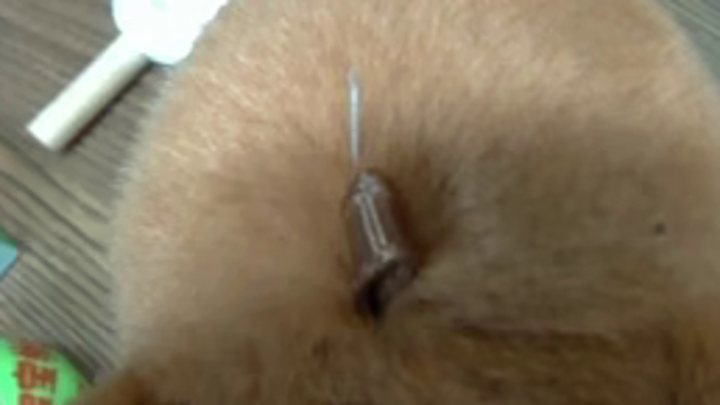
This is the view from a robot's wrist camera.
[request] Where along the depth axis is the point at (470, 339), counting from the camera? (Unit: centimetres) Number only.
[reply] 6.6
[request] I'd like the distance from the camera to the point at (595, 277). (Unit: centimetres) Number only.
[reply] 6.9
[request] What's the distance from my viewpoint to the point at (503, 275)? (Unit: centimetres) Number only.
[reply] 6.8
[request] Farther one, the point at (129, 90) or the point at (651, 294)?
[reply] point at (129, 90)
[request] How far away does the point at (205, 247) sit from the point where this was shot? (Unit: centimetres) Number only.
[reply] 7.5
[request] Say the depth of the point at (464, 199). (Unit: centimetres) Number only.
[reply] 7.1
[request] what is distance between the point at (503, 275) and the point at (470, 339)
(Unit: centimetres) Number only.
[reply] 0.6
